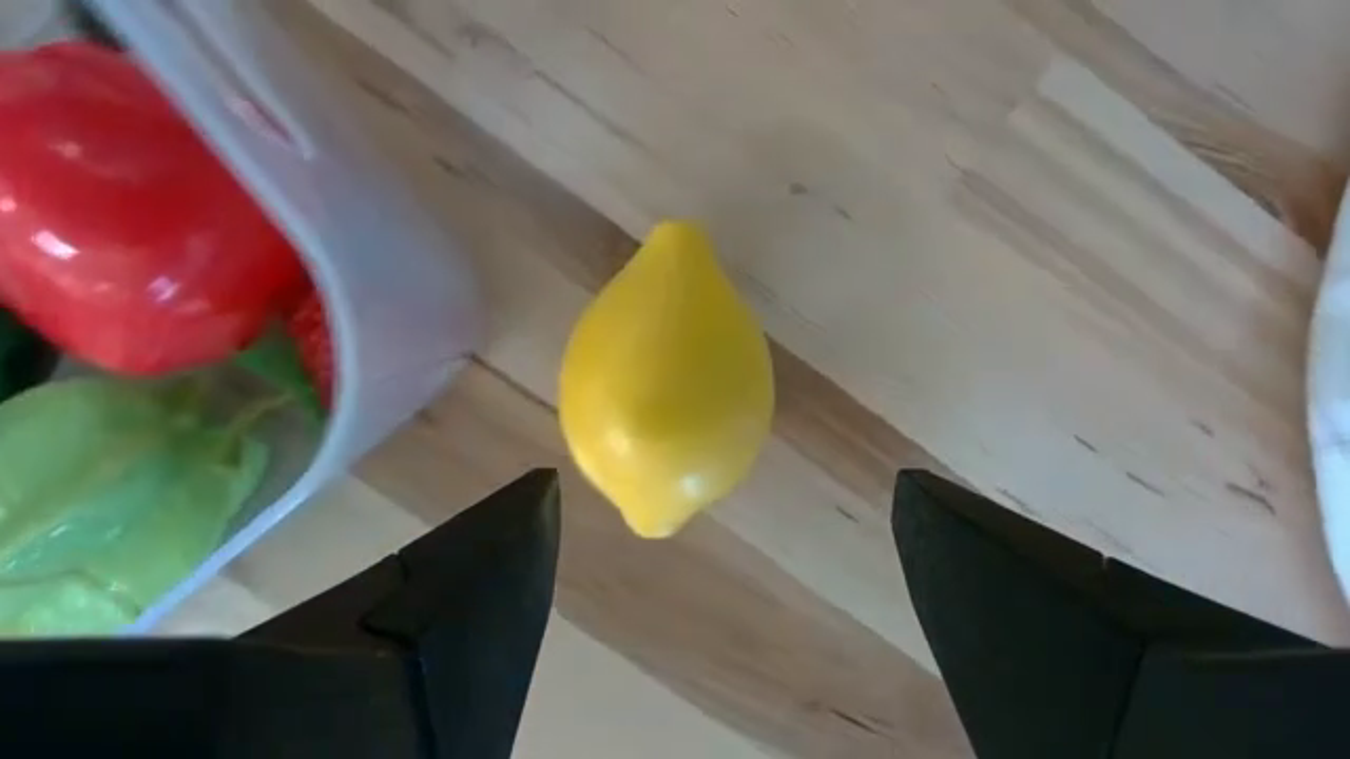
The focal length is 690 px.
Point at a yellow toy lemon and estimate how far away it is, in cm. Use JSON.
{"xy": [667, 370], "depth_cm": 12.3}
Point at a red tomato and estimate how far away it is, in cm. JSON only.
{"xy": [152, 266], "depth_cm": 11.4}
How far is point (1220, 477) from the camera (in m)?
0.161
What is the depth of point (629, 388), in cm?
12.2
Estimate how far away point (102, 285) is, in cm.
11.2
